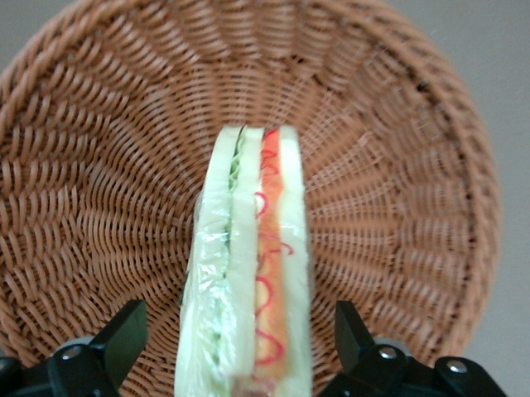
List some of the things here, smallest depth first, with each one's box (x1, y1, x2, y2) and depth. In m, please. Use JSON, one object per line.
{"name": "wrapped sandwich", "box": [175, 127, 311, 397], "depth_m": 0.123}
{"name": "brown wicker basket", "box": [0, 0, 499, 396], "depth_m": 0.209}

